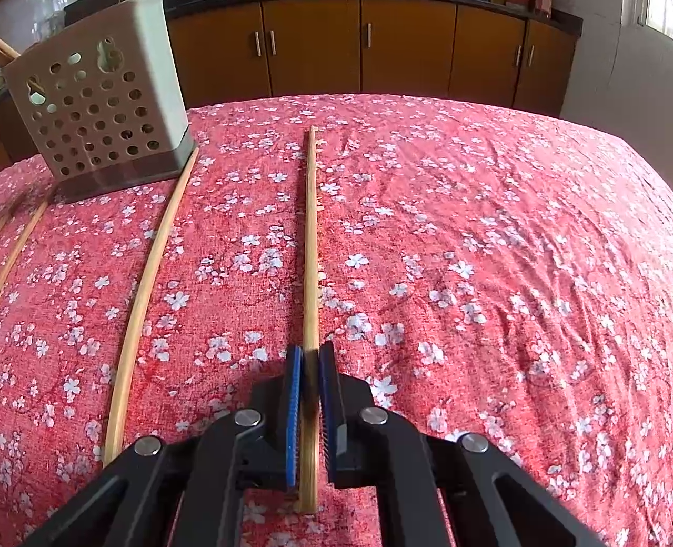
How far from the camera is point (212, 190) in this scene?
0.207m

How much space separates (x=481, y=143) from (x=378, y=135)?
0.325 feet

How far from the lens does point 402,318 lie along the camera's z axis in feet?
0.467

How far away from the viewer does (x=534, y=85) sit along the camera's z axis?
3.981 ft

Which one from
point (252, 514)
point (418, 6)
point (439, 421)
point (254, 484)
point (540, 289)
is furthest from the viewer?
point (418, 6)

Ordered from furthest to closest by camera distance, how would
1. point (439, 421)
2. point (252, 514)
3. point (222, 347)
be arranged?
point (222, 347), point (439, 421), point (252, 514)

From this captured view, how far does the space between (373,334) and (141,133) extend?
0.679 feet

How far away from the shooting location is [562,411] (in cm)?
10.8

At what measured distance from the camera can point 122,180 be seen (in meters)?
0.212

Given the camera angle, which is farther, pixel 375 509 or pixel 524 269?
pixel 524 269

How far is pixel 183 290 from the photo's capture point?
15.2 centimetres

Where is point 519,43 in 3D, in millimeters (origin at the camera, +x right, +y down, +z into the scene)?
(878, -1053, 1048)

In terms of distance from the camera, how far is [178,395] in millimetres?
117

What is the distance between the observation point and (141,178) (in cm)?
21.6

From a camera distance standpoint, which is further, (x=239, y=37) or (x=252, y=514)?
(x=239, y=37)

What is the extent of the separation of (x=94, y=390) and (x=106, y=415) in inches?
0.60

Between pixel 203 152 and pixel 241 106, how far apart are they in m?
0.102

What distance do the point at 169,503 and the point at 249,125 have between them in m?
0.297

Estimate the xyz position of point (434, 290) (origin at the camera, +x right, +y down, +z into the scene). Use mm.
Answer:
(48, 8, 153)

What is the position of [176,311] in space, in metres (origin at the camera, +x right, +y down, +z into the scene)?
(-0.077, 0.019, 0.144)

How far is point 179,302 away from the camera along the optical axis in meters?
0.147

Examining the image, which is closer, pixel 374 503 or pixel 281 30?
pixel 374 503

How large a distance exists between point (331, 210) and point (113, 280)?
0.136 m
